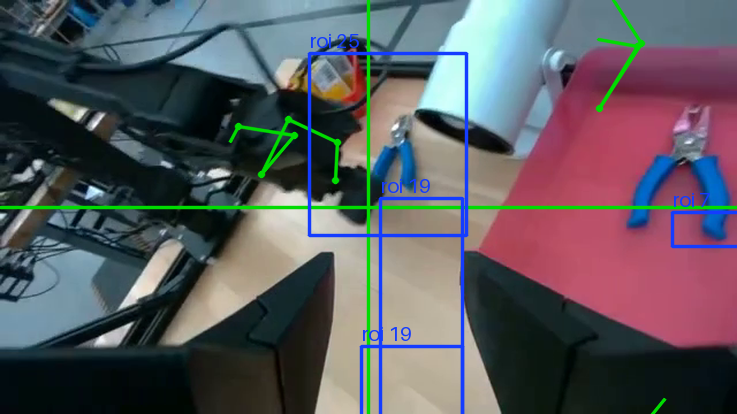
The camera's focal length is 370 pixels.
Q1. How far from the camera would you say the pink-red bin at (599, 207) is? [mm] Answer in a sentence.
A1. Relative to the camera, the pink-red bin at (599, 207) sits at a depth of 362mm.

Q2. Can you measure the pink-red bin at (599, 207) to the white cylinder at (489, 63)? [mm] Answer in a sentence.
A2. The white cylinder at (489, 63) lies at a distance from the pink-red bin at (599, 207) of about 177mm.

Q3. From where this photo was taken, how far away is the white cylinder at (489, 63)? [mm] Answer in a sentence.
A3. Looking through the camera, the white cylinder at (489, 63) is about 327mm away.

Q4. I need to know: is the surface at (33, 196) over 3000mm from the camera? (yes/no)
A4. no

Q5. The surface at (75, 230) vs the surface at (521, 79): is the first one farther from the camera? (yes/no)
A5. yes

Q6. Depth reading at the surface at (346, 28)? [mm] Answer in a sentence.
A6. The camera depth at the surface at (346, 28) is 2470mm.

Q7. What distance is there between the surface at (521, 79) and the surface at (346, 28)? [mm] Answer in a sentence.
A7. The surface at (521, 79) and the surface at (346, 28) sit about 2402mm from each other.

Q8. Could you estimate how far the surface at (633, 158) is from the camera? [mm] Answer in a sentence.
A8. The range from the camera to the surface at (633, 158) is 366mm.

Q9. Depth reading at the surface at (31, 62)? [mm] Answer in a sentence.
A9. The surface at (31, 62) is at a depth of 319mm.

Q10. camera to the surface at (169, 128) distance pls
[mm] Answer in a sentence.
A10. The surface at (169, 128) sits 316mm from the camera.

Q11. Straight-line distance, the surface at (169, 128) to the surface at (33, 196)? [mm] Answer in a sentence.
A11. The actual distance between the surface at (169, 128) and the surface at (33, 196) is close to 1670mm.

